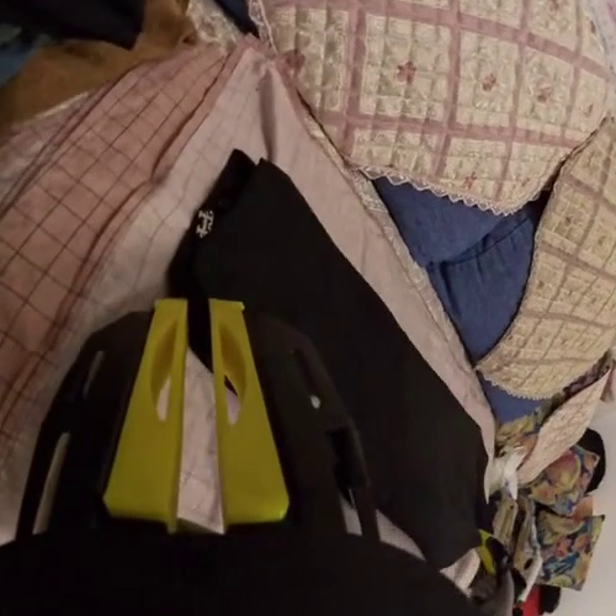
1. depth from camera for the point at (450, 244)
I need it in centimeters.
~141.8 cm.
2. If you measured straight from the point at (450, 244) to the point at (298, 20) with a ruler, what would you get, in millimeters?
~1005 mm.
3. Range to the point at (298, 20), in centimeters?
~77.8 cm.
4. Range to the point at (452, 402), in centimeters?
~138.6 cm.
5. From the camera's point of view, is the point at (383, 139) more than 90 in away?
No.
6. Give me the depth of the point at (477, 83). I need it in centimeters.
~92.5 cm.
